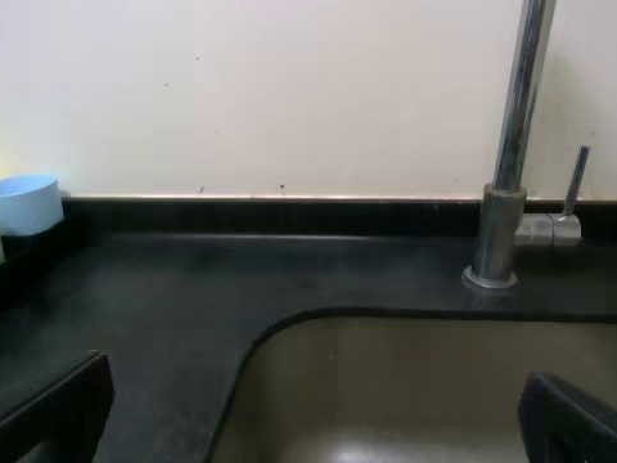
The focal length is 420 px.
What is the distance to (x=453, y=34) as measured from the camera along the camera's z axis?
0.407 metres

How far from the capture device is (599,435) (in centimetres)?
7.1

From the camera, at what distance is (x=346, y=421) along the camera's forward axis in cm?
42.0

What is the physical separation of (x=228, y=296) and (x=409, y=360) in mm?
182

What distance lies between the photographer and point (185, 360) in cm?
33.4

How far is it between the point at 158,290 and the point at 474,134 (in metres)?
0.366

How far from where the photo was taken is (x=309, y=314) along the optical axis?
1.240ft

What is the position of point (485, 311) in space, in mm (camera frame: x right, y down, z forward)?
(157, 71, 369)

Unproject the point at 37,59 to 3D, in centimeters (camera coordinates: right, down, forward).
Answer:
(-29.3, -18.6, 46.0)

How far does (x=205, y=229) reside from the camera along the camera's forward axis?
515mm

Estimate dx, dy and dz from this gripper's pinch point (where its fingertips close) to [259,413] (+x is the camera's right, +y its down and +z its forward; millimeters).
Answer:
(-41, 109, 236)

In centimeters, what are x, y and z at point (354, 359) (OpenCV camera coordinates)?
(4.3, 12.0, 39.3)

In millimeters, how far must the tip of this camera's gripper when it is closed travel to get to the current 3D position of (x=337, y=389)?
327

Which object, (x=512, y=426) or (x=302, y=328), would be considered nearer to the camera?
(x=302, y=328)

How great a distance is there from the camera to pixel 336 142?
1.533 ft

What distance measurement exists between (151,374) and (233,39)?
1.072ft

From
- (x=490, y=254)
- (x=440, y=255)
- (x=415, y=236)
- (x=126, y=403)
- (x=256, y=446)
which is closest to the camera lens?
(x=126, y=403)

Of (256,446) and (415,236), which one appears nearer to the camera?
(256,446)

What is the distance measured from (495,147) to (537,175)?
0.062m

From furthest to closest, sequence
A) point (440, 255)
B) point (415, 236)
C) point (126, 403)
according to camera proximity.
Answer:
point (415, 236)
point (440, 255)
point (126, 403)

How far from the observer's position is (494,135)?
44.6 cm

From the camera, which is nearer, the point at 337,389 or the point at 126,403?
the point at 126,403

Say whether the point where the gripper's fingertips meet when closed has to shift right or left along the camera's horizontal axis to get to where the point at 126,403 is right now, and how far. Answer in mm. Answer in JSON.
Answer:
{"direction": "left", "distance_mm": 132}

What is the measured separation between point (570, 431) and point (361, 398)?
1.165ft

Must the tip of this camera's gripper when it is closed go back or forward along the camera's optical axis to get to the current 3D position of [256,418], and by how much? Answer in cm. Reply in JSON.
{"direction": "forward", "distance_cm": 23.0}

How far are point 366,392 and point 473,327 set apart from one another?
4.78 inches

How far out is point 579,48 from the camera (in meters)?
0.404
